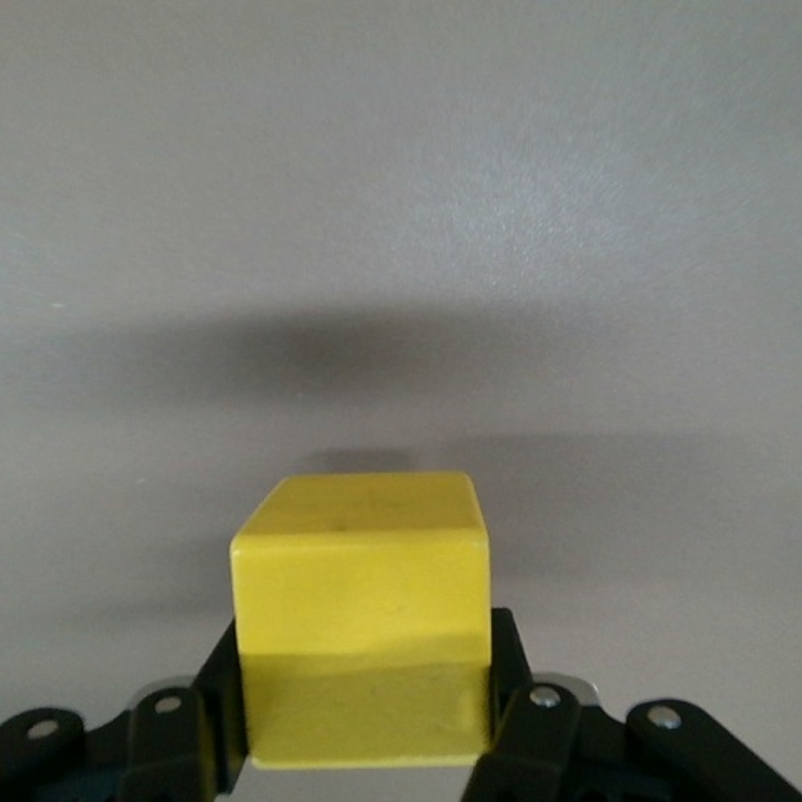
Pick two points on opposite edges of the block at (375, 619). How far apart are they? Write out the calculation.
Actual size ≈ 4.9 cm
Edges: (237, 623), (488, 617)
Apparent size = sqrt((488 - 237)^2 + (623 - 617)^2) = 251 px
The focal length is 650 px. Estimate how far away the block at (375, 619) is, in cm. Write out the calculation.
Depth = focal length * actual size / apparent size = 650 * 4.9 / 251 = 12.7 cm
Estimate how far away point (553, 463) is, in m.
0.211
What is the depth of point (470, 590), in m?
0.124
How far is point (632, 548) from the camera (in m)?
0.214
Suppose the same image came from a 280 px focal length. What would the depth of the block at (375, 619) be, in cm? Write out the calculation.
Depth = focal length * actual size / apparent size = 280 * 4.9 / 251 = 5.5 cm
